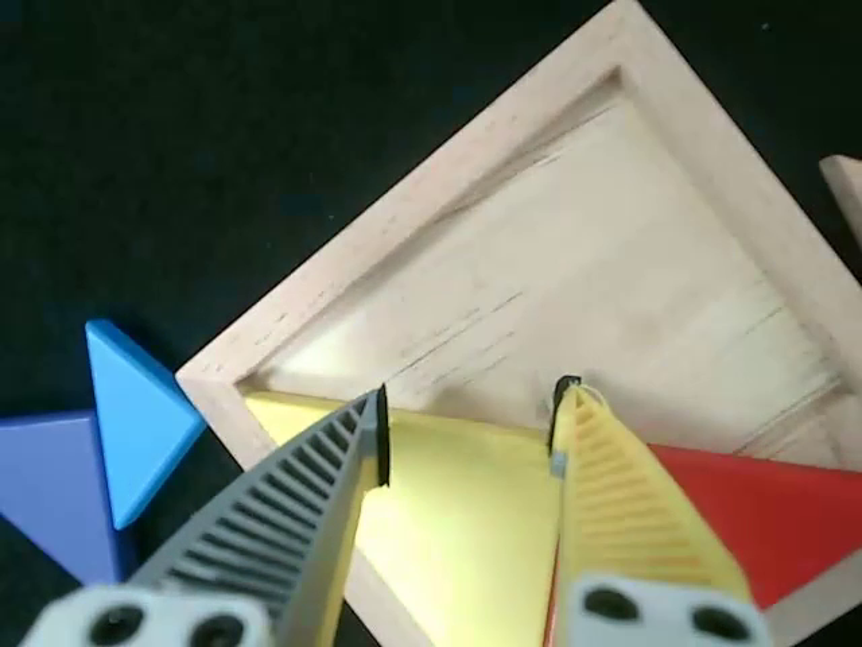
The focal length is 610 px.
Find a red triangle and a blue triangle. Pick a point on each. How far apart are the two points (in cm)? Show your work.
Red triangle: pixel (788, 519), depth ~ 12.5 cm
Blue triangle: pixel (151, 425), depth ~ 13.6 cm
Difference in the image plane ~ 13.5 cm
Depth difference = 13.6 - 12.5 = 1.1 cm
Straight-line distance = sqrt(difference in the image plane**2 + depth difference**2) = sqrt(13.5**2 + 1.1**2) = 13.5 cm
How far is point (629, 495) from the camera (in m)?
0.097
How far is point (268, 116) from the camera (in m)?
0.133
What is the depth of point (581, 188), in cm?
12.4
